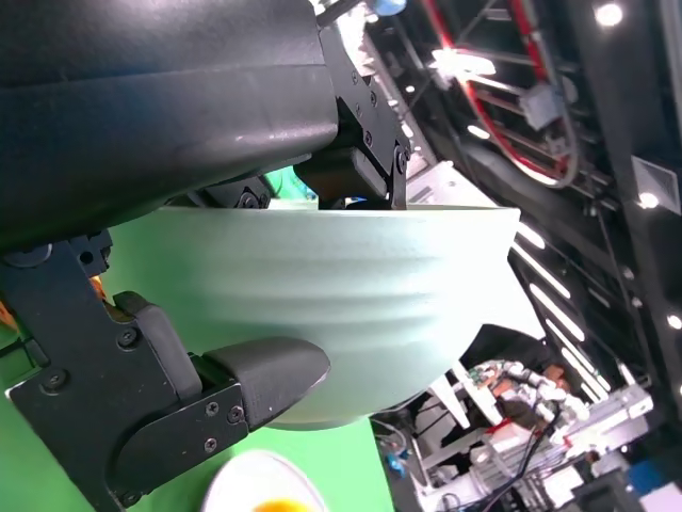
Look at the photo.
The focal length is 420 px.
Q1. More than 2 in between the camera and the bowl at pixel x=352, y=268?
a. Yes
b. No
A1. a.

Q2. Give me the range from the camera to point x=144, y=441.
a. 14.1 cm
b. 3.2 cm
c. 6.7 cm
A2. c.

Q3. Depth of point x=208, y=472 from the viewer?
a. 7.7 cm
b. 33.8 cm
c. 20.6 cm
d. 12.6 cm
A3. b.

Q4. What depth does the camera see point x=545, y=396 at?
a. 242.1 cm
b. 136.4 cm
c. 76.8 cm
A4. a.

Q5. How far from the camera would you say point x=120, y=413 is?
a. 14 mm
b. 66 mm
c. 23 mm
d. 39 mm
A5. b.

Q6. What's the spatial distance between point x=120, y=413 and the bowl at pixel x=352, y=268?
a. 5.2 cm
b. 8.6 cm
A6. a.

